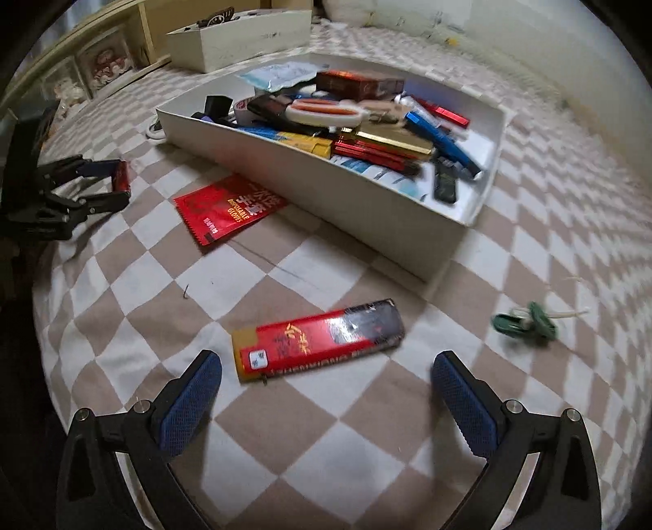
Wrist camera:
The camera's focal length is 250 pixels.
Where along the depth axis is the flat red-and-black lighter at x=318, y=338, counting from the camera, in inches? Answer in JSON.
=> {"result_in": 4.2}
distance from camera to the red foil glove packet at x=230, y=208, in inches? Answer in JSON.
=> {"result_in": 6.0}
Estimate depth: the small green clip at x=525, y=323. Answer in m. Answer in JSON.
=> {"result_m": 0.113}
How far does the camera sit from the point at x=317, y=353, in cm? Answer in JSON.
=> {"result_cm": 10.5}
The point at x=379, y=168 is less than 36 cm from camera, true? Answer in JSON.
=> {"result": true}
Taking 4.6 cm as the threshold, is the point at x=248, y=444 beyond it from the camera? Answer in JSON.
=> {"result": true}
